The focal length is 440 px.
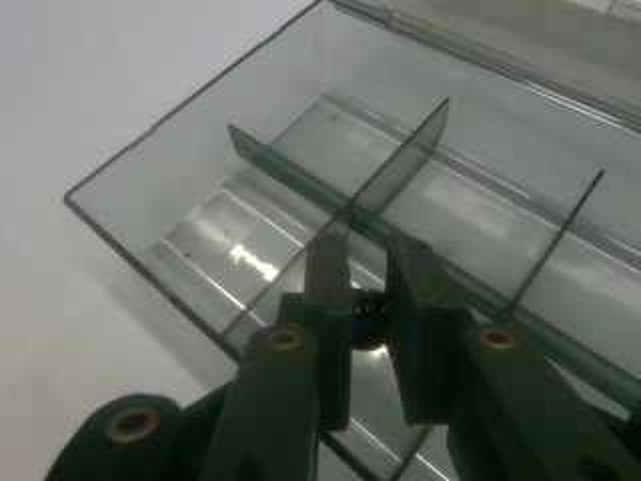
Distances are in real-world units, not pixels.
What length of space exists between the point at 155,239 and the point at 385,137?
10.6 centimetres

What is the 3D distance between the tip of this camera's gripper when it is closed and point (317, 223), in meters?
0.06

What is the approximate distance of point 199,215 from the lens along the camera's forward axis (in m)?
0.18

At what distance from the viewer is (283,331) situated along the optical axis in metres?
0.07

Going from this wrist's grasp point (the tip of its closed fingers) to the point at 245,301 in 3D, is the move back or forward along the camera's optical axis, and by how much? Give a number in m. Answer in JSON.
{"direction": "forward", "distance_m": 0.047}

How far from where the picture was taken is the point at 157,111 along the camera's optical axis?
214mm

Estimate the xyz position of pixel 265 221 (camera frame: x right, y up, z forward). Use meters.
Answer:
(-0.022, 0.008, 0.174)

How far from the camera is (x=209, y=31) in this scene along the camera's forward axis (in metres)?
0.24

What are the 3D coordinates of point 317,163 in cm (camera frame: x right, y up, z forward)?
(-0.1, 3.3, 18.6)

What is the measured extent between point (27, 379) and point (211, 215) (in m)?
0.09

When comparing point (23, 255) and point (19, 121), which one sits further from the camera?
point (19, 121)

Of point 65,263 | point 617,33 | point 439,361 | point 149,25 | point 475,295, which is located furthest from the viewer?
point 149,25

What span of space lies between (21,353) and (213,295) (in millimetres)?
72

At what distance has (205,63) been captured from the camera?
9.03 inches

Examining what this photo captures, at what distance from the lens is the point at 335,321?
7.7 cm

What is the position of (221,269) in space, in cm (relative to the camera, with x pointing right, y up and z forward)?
(-3.8, -1.1, 16.6)

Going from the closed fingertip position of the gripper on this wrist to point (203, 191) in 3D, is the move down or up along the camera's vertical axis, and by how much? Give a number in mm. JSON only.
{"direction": "up", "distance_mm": 29}

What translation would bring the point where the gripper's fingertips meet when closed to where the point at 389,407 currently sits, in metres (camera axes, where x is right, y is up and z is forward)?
(0.011, -0.044, 0.024)

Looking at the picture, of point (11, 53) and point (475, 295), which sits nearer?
point (475, 295)

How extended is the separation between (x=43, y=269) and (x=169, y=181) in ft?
0.22

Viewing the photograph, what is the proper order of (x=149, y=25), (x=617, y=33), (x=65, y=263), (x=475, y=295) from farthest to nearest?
1. (x=149, y=25)
2. (x=617, y=33)
3. (x=65, y=263)
4. (x=475, y=295)

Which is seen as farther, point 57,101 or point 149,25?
point 149,25

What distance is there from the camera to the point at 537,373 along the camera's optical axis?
6.2 cm

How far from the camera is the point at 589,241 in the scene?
158mm

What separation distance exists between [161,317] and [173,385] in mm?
26

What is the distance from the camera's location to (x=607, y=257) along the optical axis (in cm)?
15.4

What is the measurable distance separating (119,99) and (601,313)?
23.3cm
